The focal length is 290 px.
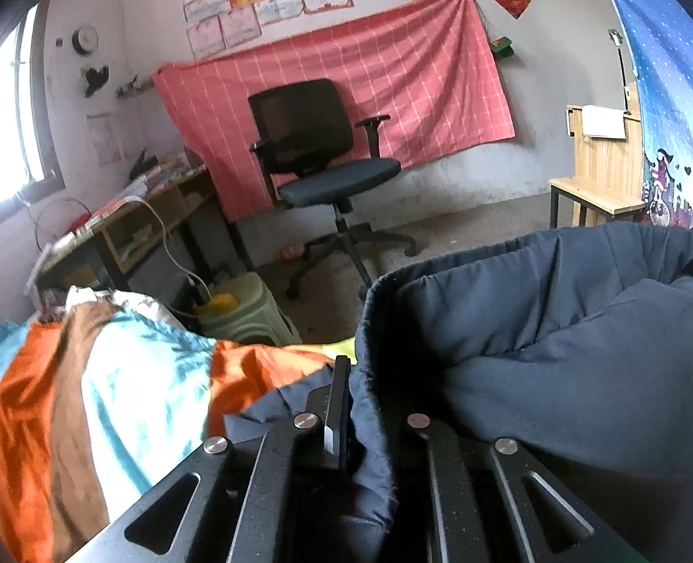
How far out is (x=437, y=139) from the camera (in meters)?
1.525

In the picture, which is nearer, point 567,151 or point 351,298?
point 351,298

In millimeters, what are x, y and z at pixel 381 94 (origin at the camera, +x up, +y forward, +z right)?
(1025, 1354, 179)

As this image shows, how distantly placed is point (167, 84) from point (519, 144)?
216.5 centimetres

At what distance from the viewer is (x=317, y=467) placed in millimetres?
60

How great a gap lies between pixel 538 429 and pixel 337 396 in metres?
0.108

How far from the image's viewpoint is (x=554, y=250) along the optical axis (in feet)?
0.502

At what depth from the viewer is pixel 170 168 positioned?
113.5 centimetres

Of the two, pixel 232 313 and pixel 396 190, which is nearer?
pixel 232 313

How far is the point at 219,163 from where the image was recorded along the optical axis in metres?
1.352

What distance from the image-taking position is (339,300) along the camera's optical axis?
4.247 feet

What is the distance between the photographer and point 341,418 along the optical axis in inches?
2.94

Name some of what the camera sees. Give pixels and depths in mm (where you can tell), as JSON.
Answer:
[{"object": "desk", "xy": [134, 218], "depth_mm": 672}, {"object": "green stool", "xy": [242, 312], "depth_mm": 785}, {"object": "black office chair", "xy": [318, 162], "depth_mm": 1392}, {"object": "large dark navy padded jacket", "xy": [567, 350]}]

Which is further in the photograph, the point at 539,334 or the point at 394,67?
the point at 394,67

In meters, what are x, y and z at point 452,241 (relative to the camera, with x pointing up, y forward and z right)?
(0.217, 1.478, 0.563)

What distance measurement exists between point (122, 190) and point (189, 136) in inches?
17.96

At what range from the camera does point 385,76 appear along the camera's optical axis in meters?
1.303
